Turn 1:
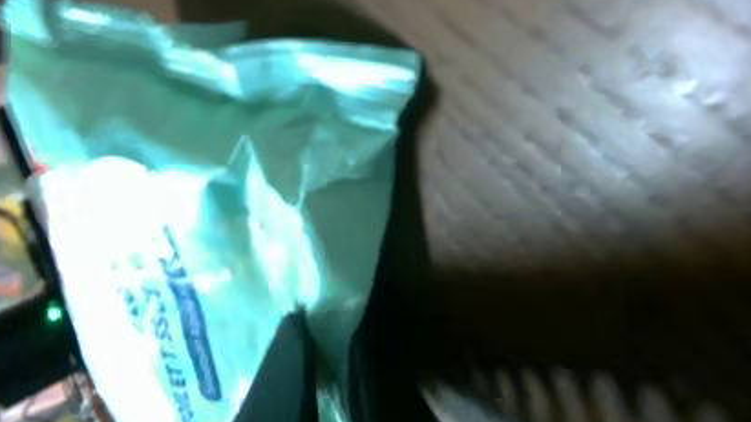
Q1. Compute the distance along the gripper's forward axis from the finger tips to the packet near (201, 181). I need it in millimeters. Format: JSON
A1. {"answer_mm": 7}

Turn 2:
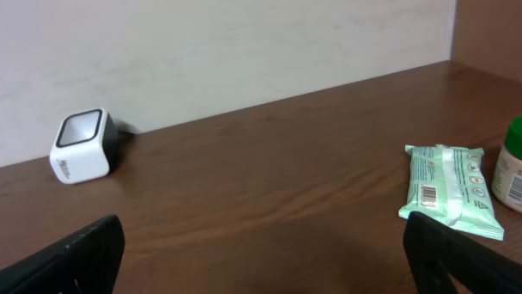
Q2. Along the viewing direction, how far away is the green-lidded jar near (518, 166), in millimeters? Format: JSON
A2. {"answer_mm": 261}

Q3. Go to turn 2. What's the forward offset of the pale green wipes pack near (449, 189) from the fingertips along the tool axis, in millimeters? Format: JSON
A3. {"answer_mm": 172}

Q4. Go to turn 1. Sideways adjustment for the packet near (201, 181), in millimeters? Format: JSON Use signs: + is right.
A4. {"right_mm": -18}

